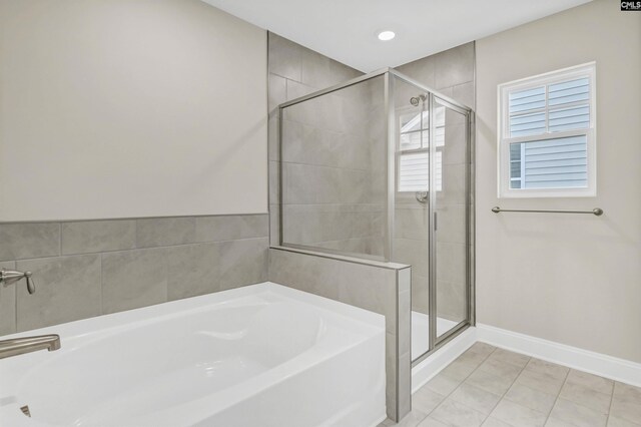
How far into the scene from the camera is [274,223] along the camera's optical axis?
267 centimetres

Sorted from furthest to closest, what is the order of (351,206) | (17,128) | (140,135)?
(351,206) → (140,135) → (17,128)

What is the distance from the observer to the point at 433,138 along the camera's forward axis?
2445 mm

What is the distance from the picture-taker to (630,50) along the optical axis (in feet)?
7.04

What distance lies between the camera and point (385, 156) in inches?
79.5

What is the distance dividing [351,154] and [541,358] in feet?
6.73

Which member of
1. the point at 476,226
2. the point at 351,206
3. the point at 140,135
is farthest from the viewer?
the point at 476,226

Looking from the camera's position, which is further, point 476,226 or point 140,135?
point 476,226

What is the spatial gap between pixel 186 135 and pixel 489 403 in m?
2.43

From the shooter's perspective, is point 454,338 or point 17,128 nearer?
point 17,128

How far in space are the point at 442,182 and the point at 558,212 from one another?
32.5 inches

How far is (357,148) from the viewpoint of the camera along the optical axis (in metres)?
2.34

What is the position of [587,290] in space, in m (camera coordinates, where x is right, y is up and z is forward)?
(1.83, -0.53, 2.34)

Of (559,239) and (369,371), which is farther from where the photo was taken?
(559,239)

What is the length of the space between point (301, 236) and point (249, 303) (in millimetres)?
616

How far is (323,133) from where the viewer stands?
8.45ft

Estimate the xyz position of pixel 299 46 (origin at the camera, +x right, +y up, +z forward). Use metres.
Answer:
(-0.17, 1.39, 2.84)

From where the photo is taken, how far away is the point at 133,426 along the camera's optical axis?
3.41 feet

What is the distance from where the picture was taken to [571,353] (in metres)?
2.40

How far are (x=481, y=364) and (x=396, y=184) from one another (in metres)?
1.48

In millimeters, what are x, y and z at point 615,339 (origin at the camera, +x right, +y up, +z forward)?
(1939, -826, 2238)

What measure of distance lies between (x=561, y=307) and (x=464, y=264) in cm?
71

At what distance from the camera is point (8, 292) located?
5.29ft
